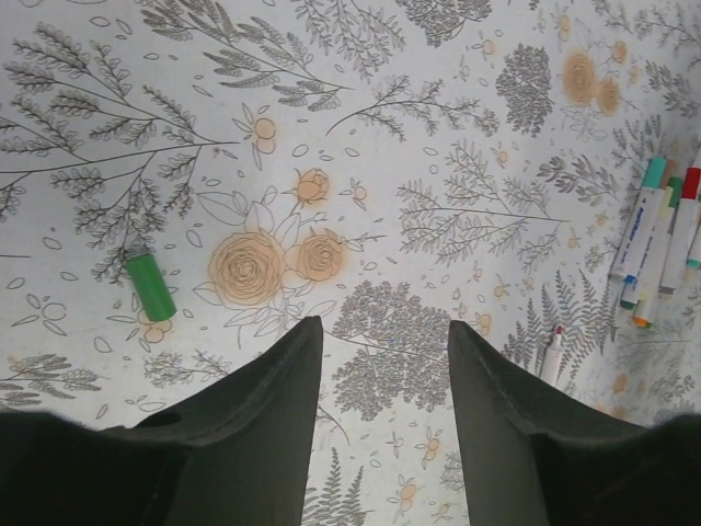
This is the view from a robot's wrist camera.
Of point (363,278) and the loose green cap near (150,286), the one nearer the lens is the loose green cap near (150,286).
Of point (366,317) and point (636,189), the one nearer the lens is point (366,317).
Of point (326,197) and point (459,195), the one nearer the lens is point (326,197).
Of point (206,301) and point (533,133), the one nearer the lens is point (206,301).
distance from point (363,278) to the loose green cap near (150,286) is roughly 12 cm
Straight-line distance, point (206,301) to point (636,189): 38 cm.
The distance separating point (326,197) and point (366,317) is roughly 8 cm.
